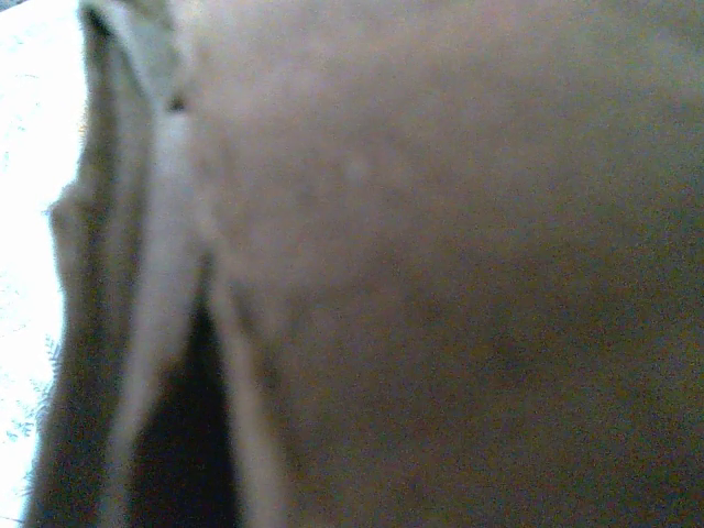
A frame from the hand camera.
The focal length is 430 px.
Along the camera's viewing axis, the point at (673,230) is 0.175 m out.
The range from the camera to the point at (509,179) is 0.191 m.
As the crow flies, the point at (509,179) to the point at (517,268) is 0.042 m.
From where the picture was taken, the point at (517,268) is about 0.177 m away.
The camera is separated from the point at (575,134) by 0.195 m.
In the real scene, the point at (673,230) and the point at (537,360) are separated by 0.080 m, point to point.
